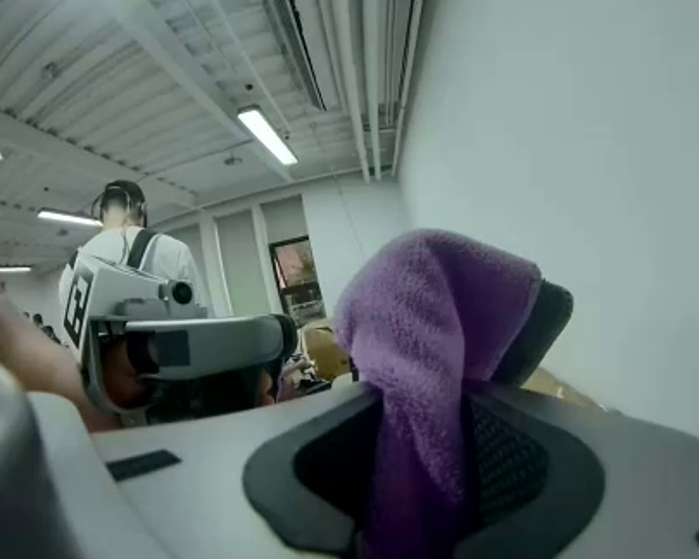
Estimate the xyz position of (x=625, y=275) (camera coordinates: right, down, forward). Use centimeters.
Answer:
(56.2, 0.6, 35.0)

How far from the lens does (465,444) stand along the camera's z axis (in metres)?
0.081

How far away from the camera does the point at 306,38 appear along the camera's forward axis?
129.7 centimetres

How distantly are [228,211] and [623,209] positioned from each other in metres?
4.924

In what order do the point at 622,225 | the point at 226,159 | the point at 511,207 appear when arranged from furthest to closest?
the point at 226,159
the point at 511,207
the point at 622,225

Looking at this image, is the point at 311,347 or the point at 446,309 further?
the point at 311,347

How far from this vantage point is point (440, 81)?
109.4 centimetres

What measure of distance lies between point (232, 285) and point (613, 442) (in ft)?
16.442

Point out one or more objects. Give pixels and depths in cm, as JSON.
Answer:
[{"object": "cloth", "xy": [428, 333], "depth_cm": 9.2}]

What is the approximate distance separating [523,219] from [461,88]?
2.214 feet

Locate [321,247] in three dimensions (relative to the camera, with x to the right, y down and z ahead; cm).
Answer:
(-43.7, -49.2, 414.8)

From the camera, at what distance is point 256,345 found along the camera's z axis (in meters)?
0.144

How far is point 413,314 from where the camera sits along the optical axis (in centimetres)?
9.4

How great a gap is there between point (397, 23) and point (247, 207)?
373.9 centimetres

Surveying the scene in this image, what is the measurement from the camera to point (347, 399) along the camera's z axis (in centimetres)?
8.8

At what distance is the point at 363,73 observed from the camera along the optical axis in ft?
5.236

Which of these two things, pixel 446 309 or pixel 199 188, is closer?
pixel 446 309

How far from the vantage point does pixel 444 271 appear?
95 mm
